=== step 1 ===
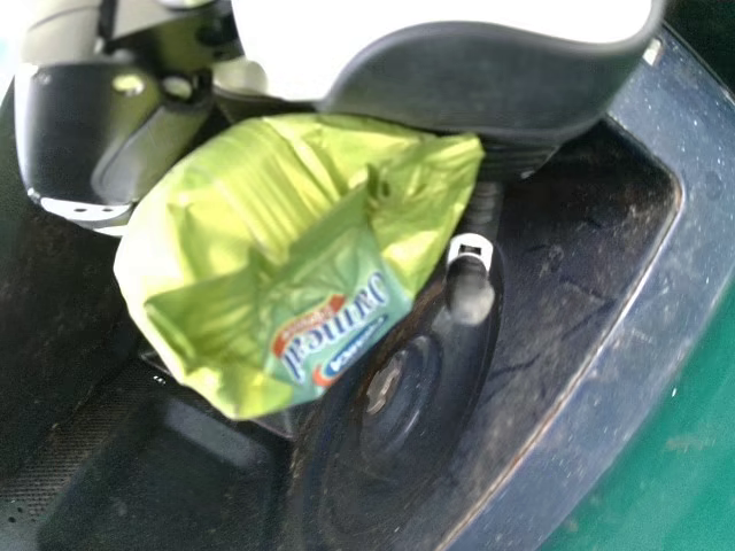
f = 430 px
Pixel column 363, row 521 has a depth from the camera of 208 mm.
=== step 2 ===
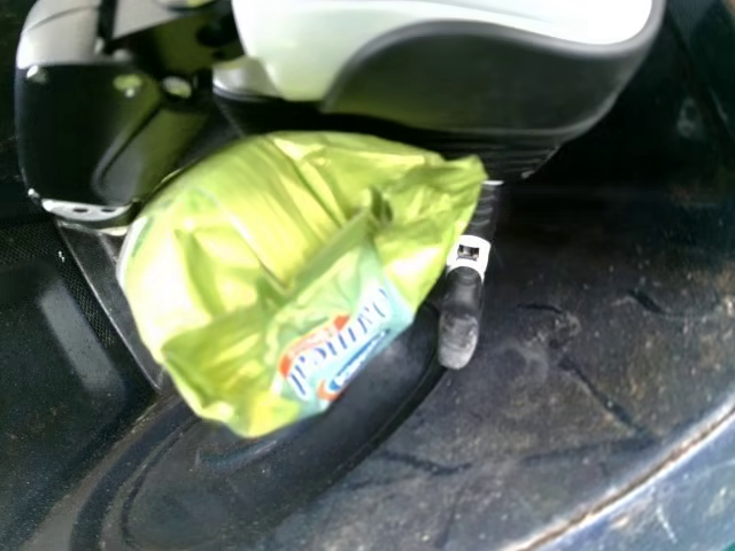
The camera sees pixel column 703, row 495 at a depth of 51 mm.
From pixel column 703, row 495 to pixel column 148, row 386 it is 376 mm.
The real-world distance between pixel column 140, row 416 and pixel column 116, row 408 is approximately 20 mm.
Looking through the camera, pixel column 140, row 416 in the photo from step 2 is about 283 mm away.
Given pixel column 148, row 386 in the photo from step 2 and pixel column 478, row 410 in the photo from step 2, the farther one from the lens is pixel column 148, row 386 in the photo from step 2.
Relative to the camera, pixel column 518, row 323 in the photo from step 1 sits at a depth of 164 mm.
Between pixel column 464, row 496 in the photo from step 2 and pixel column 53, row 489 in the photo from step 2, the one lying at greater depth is pixel column 53, row 489 in the photo from step 2.
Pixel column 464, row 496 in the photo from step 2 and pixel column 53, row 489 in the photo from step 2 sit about 259 mm from each other.
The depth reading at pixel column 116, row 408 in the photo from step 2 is 275 mm.
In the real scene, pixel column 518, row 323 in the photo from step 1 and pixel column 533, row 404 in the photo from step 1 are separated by 43 mm, point to point.
